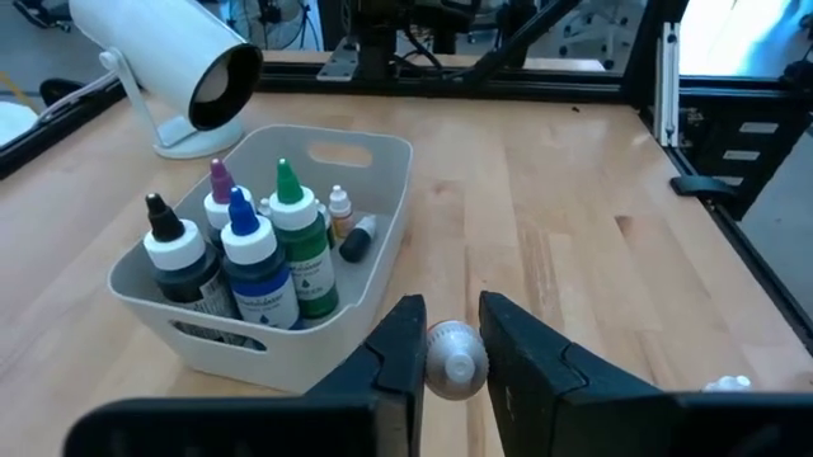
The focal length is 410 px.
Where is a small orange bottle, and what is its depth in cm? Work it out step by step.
Location: (454, 358)
Edges: (457, 320), (457, 400)
Apparent size = 400 - 320 = 80 px
Actual size ~ 1.8 cm
Distance from the camera = focal length * actual size / apparent size = 410 * 1.8 / 80 = 9.2 cm
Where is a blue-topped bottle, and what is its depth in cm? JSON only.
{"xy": [254, 259], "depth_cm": 22.8}
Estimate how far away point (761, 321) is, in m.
0.305
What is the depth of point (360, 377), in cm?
6.3
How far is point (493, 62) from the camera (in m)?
0.585
